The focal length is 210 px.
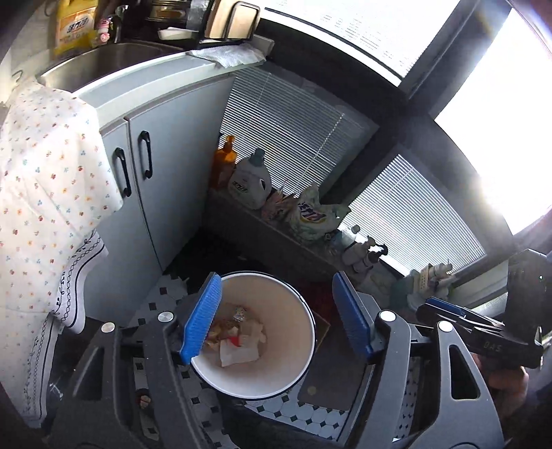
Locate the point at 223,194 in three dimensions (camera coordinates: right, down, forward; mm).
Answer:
(-213, -108, 843)

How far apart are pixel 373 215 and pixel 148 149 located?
0.767 m

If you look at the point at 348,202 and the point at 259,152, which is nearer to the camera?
the point at 259,152

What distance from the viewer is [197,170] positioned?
63.4 centimetres

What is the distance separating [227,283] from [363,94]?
0.603 m

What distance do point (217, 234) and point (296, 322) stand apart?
30.06 inches

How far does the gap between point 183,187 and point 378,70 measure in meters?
0.687

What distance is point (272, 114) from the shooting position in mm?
654

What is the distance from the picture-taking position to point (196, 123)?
454 millimetres

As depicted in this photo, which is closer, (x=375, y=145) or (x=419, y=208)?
(x=375, y=145)

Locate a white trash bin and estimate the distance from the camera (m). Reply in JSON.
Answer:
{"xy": [276, 376], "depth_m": 0.337}

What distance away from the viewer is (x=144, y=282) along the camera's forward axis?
0.683m

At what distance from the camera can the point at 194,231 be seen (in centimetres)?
99.2

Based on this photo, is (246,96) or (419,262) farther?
(419,262)

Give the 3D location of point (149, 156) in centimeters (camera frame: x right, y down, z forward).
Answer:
(-24.1, -12.3, 34.3)

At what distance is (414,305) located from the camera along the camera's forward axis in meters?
0.712

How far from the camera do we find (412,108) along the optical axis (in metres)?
0.452

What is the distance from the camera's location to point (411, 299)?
725mm
